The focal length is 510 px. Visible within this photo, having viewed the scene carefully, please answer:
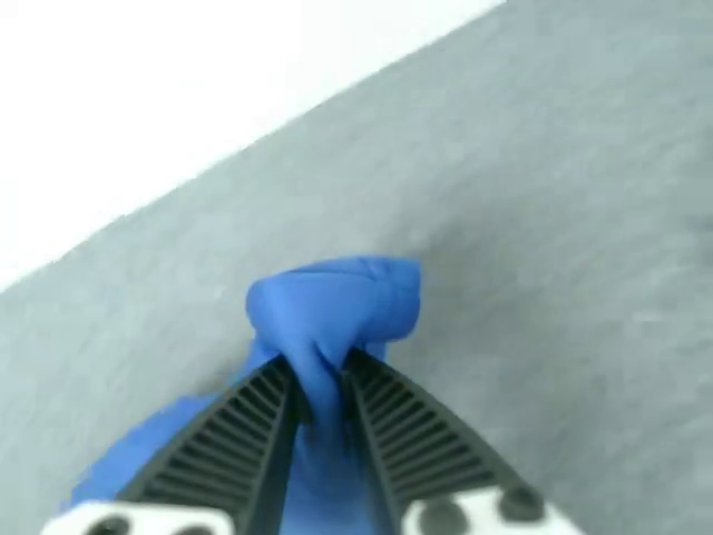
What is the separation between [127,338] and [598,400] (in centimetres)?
28.9

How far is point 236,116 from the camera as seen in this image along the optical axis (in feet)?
1.152

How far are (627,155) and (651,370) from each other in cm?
12.5

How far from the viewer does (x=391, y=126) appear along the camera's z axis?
32.6 cm

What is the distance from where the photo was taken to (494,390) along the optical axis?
0.283 metres

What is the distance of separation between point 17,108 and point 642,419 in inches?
17.57

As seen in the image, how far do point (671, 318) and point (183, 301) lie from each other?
11.45 inches

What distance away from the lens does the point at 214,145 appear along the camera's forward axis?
1.181ft

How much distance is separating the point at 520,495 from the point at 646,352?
24.2cm

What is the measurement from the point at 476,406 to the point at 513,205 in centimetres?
12.0

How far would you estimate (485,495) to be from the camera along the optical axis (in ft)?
0.252

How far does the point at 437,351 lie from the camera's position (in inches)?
11.61

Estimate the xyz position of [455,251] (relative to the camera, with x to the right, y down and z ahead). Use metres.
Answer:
(0.066, -0.007, 0.307)

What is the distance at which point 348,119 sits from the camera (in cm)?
33.1

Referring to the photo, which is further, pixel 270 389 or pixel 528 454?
pixel 528 454

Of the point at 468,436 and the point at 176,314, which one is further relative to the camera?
the point at 176,314

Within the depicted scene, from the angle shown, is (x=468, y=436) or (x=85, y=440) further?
(x=85, y=440)

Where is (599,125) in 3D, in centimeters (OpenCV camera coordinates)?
(15.3, -8.3, 30.9)

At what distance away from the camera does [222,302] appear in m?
0.328

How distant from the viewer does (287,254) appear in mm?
319

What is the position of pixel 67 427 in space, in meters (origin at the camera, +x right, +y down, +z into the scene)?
(-0.182, 0.107, 0.333)
